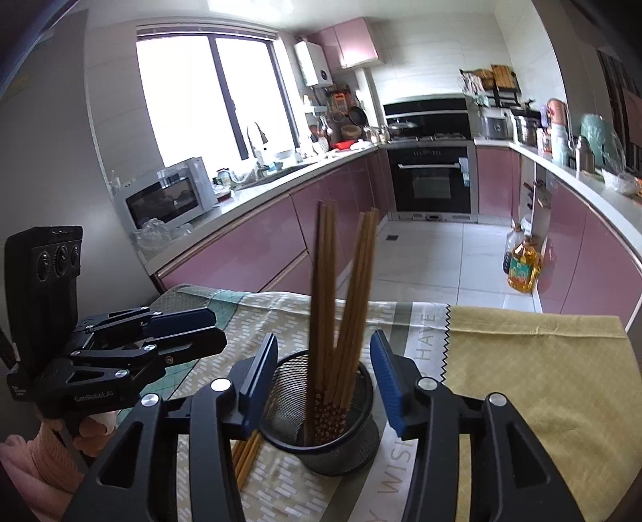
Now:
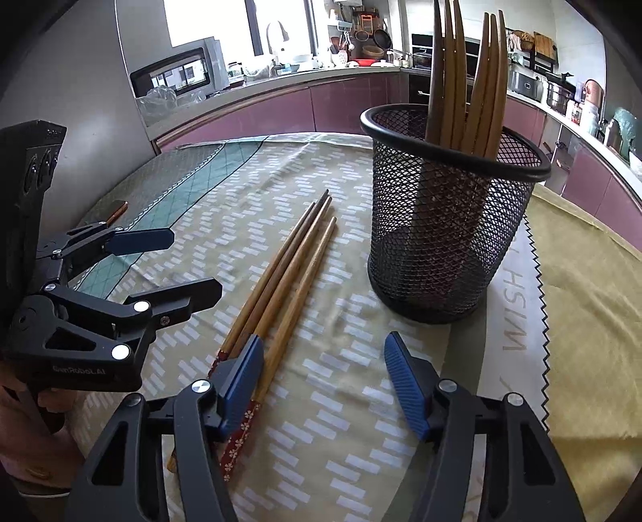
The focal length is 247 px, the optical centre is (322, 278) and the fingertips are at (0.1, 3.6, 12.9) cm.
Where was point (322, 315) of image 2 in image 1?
[268, 468]
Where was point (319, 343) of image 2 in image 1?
[265, 483]
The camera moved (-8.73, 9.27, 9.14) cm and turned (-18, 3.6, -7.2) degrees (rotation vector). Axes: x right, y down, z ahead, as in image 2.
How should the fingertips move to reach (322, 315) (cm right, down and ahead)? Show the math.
In image 1: (268, 468)
Lens distortion: too large to triangulate
Depth by eye ≈ 14.0 cm
Right of the camera = (x - centre x) · depth / focal length = (322 - 322) · 14.0 / 247 = 0.0 cm
Down from the camera = (y - centre y) · depth / focal length = (315 - 278) · 14.0 / 247 = 2.1 cm
From the fingertips = (right, down, depth) - fingertips = (0.0, 2.1, 14.0) - (0.1, 3.6, 12.9) = (-0.1, -1.5, 1.1) cm
Is that point where the fingertips would close? maybe
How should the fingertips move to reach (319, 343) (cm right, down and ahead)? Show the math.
In image 1: (265, 483)
Lens distortion: too large to triangulate
Depth by eye ≈ 12.9 cm
Right of the camera = (x - centre x) · depth / focal length = (319 - 322) · 12.9 / 247 = -0.2 cm
Down from the camera = (y - centre y) · depth / focal length = (343 - 278) · 12.9 / 247 = 3.4 cm
From the fingertips = (right, down, depth) - fingertips = (-0.2, 3.4, 12.9) - (0.1, 3.6, 12.9) = (-0.3, -0.2, 0.0) cm
Is that point where the fingertips would close? yes
